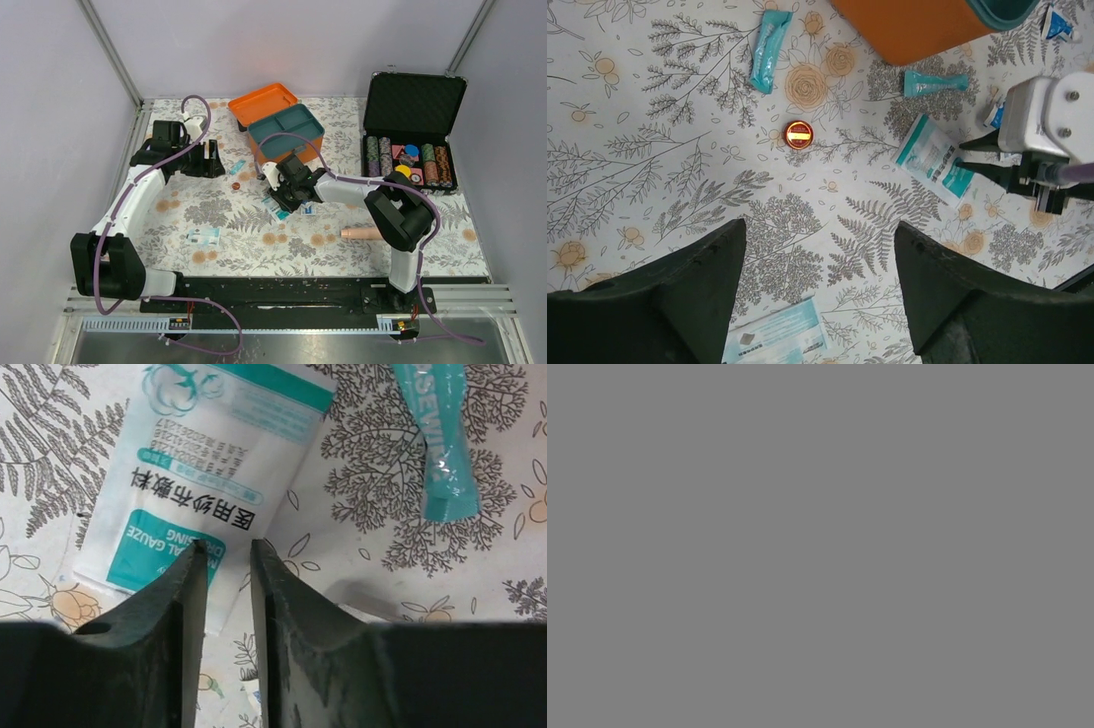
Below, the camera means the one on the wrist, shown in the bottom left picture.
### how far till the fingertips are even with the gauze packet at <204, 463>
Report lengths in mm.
19 mm

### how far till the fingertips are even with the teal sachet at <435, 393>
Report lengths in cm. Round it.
2 cm

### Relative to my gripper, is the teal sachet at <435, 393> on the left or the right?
right

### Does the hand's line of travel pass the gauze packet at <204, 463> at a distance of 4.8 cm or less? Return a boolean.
true

